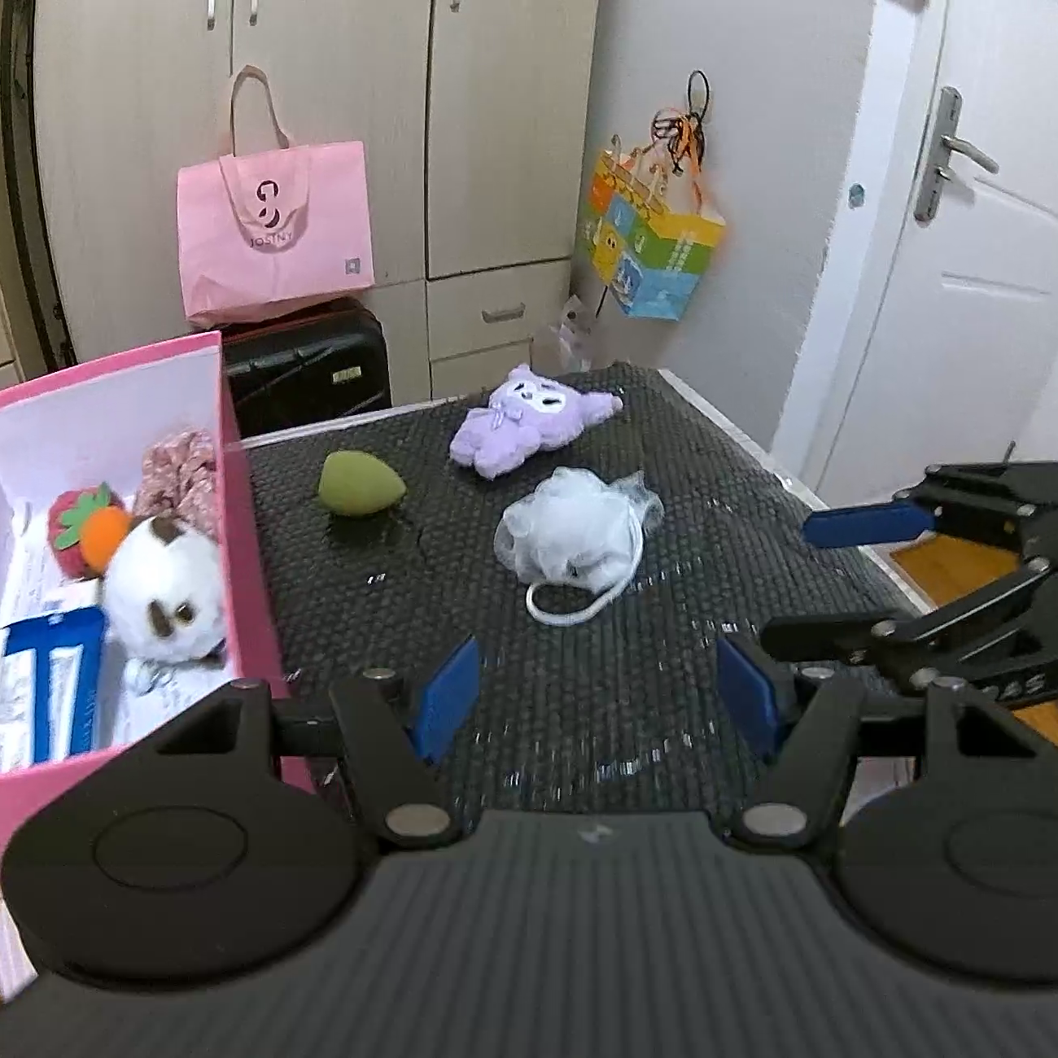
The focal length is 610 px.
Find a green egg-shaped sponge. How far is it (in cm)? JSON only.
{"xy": [361, 485], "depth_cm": 34.4}
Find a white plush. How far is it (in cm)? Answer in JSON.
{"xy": [166, 599], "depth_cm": 21.6}
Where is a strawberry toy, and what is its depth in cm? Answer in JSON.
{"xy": [76, 517], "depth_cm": 26.7}
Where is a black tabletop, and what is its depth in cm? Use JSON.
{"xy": [585, 717], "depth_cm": 27.6}
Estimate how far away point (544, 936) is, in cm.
4.4
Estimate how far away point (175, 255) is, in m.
0.761
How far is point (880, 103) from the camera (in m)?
0.588
